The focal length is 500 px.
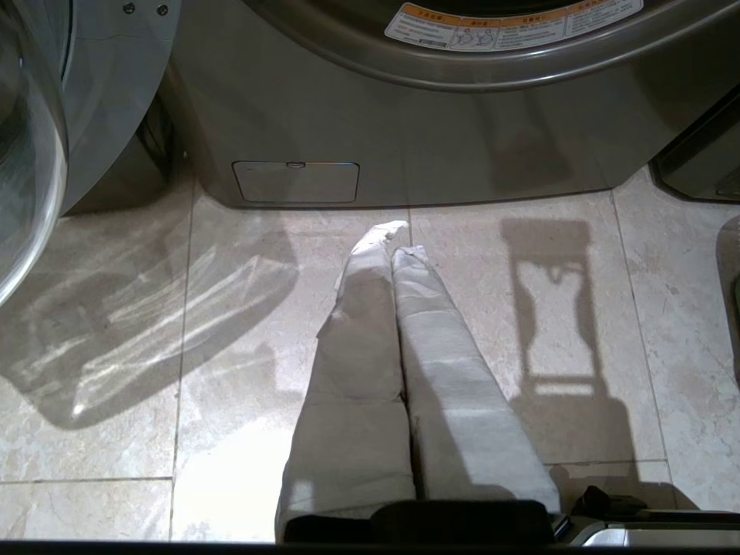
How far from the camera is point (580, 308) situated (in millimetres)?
757

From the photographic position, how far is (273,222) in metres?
0.76

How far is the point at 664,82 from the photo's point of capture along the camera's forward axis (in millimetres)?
555

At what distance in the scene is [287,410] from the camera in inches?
26.51

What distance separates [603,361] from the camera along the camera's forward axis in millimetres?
734

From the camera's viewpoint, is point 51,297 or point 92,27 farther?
point 51,297

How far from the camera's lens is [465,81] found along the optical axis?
517mm

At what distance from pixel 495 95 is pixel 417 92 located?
8.4 centimetres

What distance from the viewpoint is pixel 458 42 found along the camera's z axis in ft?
1.64

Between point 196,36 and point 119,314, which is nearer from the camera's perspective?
point 196,36

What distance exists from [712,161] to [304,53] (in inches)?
24.03

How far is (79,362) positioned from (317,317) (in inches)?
13.07

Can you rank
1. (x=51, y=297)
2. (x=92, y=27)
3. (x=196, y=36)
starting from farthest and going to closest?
(x=51, y=297) → (x=196, y=36) → (x=92, y=27)

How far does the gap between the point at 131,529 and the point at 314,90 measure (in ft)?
1.88

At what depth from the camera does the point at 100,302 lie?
69.2 cm

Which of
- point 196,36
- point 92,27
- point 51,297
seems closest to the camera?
point 92,27

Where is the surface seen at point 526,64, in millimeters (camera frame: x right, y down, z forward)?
(157, -215, 518)

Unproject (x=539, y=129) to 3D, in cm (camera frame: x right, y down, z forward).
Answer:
(20.0, -17.6, 60.9)

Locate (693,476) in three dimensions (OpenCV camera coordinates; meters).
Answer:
(0.434, 0.269, 0.692)

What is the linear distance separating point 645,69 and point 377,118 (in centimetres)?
27.8

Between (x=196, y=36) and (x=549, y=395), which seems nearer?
(x=196, y=36)

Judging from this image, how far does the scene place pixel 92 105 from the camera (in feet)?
1.10

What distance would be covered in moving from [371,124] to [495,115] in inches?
5.42
